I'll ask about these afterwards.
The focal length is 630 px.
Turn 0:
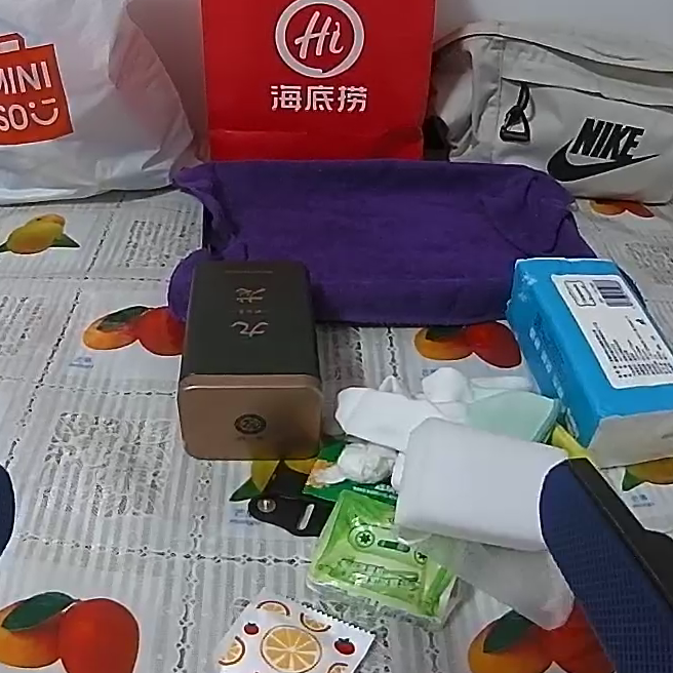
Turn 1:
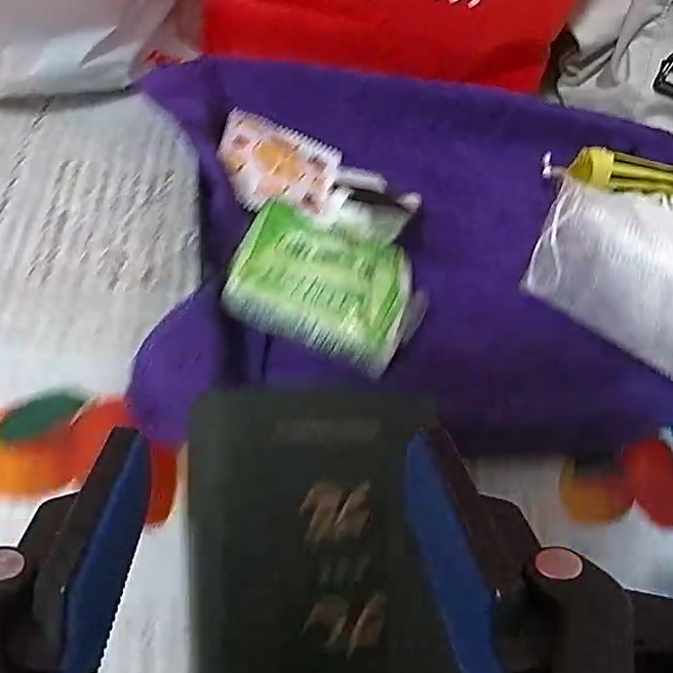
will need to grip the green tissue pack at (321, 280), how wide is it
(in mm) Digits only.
53

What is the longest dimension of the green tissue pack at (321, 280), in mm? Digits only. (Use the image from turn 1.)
78

